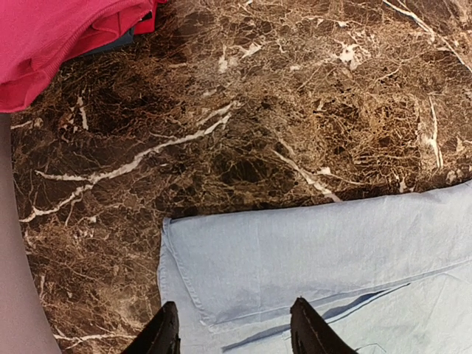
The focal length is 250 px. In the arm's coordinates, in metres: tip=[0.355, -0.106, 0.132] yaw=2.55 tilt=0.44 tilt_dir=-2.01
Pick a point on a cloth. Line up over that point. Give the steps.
Cloth: at (43, 32)
Where the gripper would land: (243, 246)
Offset right in the picture ≈ -0.123 m
Offset up in the picture ≈ 0.151 m
Picture right, in the arm's axes = (cos(yaw), sin(yaw)) = (cos(2.55), sin(2.55)) = (-0.830, 0.558)
Picture up, in the arm's axes = (-sin(yaw), cos(yaw)) = (-0.558, -0.830)
Move = offset right × picture right + offset up × picture up = -0.123 × (-0.830, 0.558) + 0.151 × (-0.558, -0.830) = (0.018, -0.194) m
Goal = tip + move = (0.355, -0.106) + (0.018, -0.194) = (0.373, -0.300) m
Length of the move = √(0.018² + (-0.194)²) = 0.195 m
Lined up already (within 0.02 m)? 0.195 ≥ 0.02, so no
